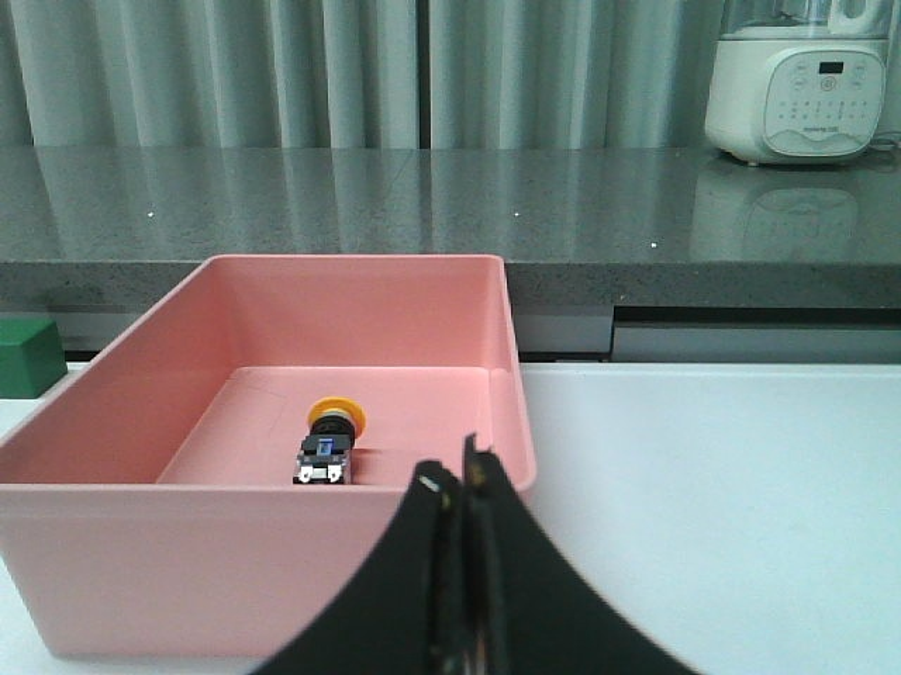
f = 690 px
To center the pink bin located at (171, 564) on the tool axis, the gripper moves 0.121 m to the left and 0.130 m down.
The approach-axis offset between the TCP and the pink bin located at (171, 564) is 0.143 m.
